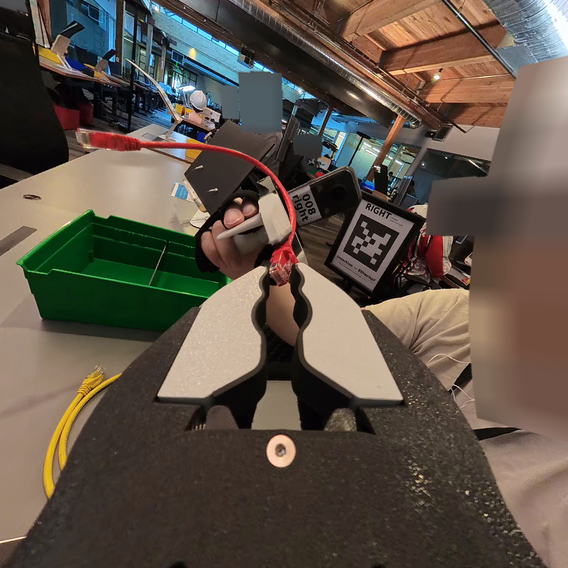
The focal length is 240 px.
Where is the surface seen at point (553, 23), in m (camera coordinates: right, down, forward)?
(2.188, -2.114, 1.932)

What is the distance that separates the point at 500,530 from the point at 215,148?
26.2 cm

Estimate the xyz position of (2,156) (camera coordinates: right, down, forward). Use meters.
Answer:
(-1.094, -0.495, 0.926)

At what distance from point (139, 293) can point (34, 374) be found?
0.147 meters

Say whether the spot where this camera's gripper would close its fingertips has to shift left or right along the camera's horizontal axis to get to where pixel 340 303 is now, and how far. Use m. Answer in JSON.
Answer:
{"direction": "right", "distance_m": 0.025}

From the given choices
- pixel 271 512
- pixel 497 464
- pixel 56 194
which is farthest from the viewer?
pixel 56 194

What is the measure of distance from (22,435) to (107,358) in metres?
0.109

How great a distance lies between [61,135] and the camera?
1176mm

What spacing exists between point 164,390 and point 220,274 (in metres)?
0.534

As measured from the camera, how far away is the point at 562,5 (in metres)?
1.859

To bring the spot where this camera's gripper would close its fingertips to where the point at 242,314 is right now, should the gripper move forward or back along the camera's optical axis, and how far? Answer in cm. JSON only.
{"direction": "back", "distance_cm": 5.3}

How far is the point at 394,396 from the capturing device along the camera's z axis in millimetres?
64

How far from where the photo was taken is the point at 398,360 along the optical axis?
2.92 inches

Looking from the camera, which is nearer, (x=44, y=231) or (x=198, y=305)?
(x=198, y=305)

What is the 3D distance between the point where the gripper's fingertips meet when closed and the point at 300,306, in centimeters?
4.5

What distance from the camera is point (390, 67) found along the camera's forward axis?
4919mm

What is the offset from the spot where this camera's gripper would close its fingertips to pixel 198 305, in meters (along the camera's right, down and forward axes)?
(-0.136, 0.042, 0.237)

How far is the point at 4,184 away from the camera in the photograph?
810mm

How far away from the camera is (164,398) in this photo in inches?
2.46

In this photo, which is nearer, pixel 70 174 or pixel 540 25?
pixel 70 174

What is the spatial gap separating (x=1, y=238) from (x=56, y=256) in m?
0.201

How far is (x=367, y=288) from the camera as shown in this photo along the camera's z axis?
0.872 m

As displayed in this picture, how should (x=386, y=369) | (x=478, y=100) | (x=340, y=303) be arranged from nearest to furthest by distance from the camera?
1. (x=386, y=369)
2. (x=340, y=303)
3. (x=478, y=100)

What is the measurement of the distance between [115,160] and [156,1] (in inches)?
246.25

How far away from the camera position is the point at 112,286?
335mm

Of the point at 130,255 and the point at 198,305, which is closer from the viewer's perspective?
the point at 198,305

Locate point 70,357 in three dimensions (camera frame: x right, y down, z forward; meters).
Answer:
(-0.291, 0.100, 0.325)
